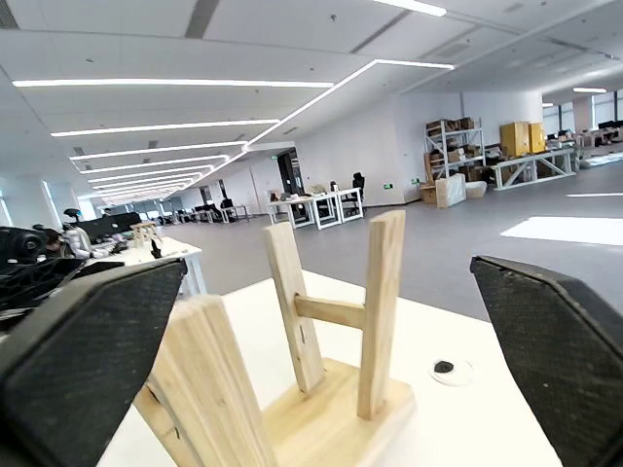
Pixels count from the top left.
distance camera to the surface at <529, 356> (millimetres): 70
distance camera to the surface at <431, 398> (millimetres): 351
distance camera to the surface at <171, 298> (millimetres): 90
distance camera to the surface at <71, 413> (millimetres): 52
distance camera to the surface at <218, 341> (millimetres): 192
distance camera to the surface at <522, 337> (millimetres): 73
